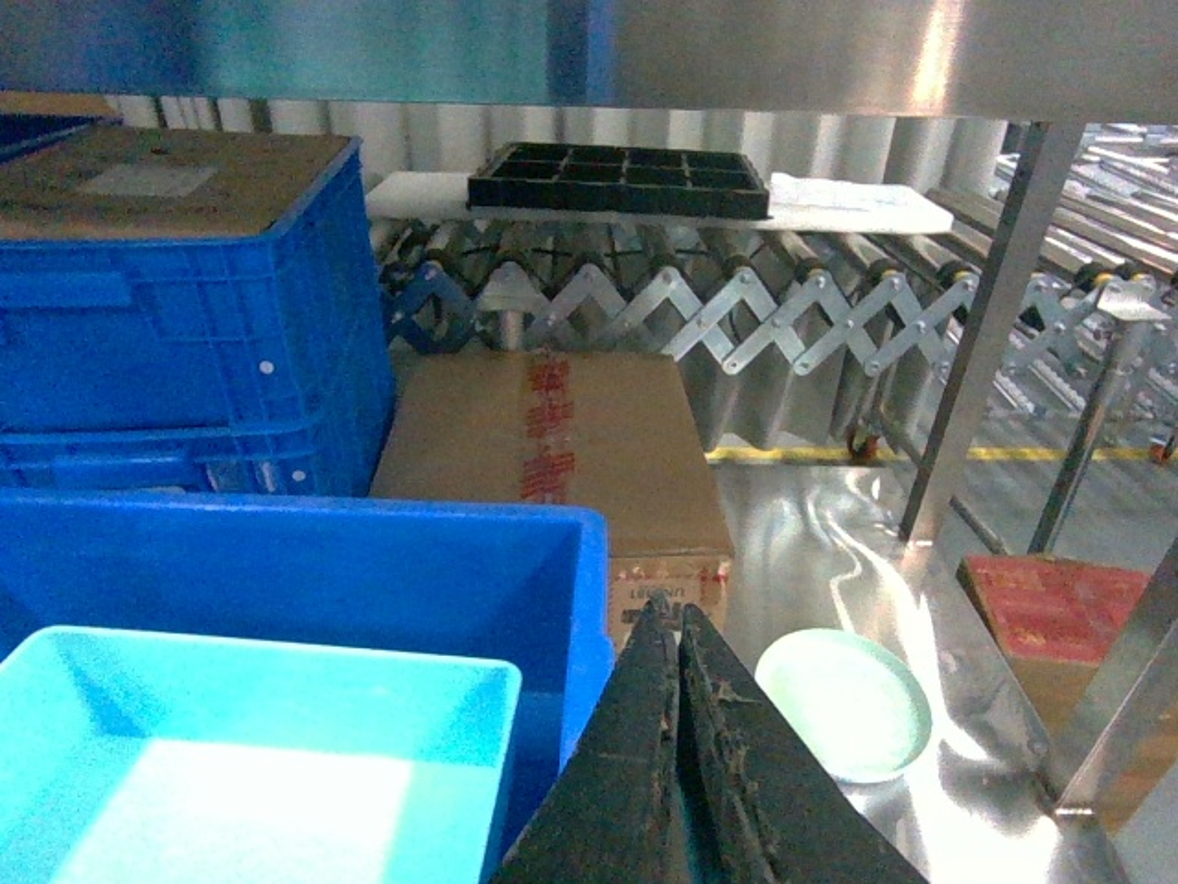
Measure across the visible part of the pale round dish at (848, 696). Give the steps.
Actual span ≈ 17.6 cm
Edges: (798, 632), (904, 767)
Span in the image = √((904 - 798)² + (767 - 632)²) = 172 px
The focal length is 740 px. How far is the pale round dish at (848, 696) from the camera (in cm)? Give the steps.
Depth = focal length · actual span / span in the image = 740 · 17.6 / 172 = 75.7 cm
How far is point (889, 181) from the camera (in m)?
1.580
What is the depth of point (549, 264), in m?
1.105
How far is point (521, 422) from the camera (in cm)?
91.3
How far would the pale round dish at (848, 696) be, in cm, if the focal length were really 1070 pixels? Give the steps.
Depth = focal length · actual span / span in the image = 1070 · 17.6 / 172 = 109.5 cm
